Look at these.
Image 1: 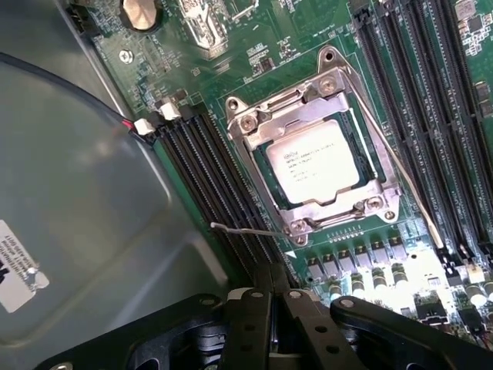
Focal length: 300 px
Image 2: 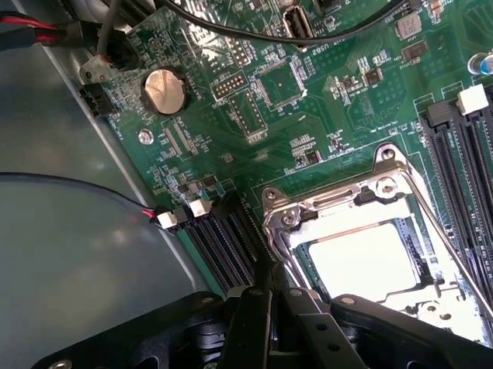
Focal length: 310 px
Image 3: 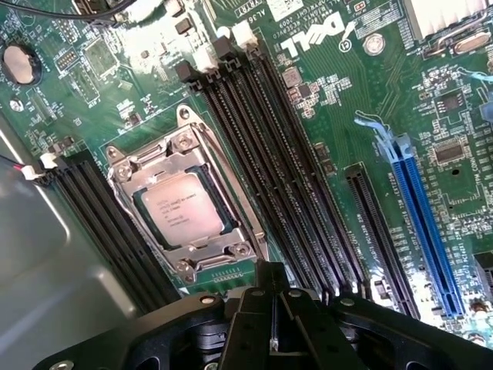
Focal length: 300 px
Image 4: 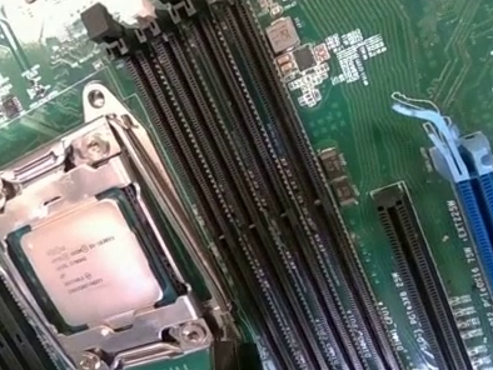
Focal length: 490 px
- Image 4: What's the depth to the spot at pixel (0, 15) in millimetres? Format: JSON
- {"result_mm": 148}
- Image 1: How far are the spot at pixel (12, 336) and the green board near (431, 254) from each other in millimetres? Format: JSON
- {"result_mm": 206}
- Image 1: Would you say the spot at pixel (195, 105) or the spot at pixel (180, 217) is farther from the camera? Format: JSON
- {"result": "spot at pixel (180, 217)"}
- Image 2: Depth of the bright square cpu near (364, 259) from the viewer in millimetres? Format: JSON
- {"result_mm": 146}
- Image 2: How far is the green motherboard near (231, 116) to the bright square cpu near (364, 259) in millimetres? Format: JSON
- {"result_mm": 93}
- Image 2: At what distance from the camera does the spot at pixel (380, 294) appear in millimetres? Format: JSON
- {"result_mm": 153}
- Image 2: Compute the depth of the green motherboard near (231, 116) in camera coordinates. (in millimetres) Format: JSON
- {"result_mm": 142}
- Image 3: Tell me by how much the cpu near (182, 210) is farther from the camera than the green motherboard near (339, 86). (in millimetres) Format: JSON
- {"result_mm": 40}
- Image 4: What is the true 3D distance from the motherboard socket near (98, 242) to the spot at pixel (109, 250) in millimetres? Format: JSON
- {"result_mm": 4}
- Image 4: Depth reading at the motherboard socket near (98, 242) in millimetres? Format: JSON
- {"result_mm": 156}
